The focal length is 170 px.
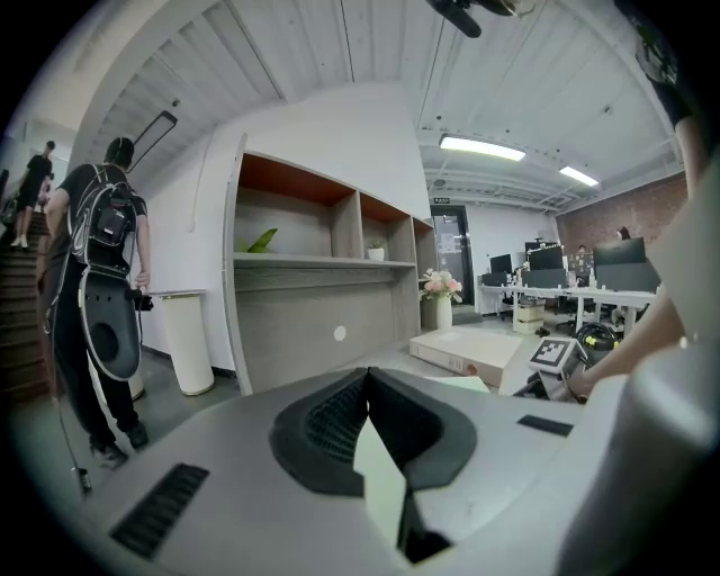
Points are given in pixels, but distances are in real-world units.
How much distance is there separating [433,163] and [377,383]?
3.121 m

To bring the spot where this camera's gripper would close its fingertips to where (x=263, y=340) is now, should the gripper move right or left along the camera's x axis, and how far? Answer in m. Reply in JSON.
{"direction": "left", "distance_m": 0.258}

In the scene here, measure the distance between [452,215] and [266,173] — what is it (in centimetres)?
409.0

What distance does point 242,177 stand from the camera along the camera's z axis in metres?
0.306

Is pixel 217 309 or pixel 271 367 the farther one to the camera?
pixel 217 309

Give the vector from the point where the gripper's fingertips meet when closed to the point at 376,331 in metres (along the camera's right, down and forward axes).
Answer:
(0.044, 0.136, 0.573)

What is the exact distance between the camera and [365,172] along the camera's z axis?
3.273ft

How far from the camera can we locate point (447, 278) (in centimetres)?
74.5

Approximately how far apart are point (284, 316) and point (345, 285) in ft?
0.759

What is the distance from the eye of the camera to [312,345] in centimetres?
47.8

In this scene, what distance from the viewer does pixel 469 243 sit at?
336.1 centimetres

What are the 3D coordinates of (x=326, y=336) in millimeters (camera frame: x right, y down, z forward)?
(-117, 163, 518)

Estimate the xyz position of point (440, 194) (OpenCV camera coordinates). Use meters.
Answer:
(1.613, -1.927, 3.148)

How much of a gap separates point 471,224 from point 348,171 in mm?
3538

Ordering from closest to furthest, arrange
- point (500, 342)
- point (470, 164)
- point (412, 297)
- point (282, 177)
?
point (282, 177) → point (500, 342) → point (412, 297) → point (470, 164)

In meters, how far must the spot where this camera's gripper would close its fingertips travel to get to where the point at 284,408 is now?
0.066

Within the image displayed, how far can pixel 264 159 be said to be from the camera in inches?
10.73

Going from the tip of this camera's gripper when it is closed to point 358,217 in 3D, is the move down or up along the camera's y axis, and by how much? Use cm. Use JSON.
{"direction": "up", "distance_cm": 24.3}

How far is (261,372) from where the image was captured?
0.365 meters

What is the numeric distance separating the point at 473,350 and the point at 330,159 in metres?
1.336

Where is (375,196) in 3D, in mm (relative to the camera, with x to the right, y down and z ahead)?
(37, -289, 512)

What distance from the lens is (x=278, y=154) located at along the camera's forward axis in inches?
40.36

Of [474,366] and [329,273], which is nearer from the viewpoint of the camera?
[474,366]

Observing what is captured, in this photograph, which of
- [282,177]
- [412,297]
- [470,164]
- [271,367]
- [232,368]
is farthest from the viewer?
[470,164]

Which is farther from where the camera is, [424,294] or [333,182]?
[424,294]

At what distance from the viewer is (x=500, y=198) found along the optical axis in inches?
118.61

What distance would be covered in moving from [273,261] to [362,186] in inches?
36.40
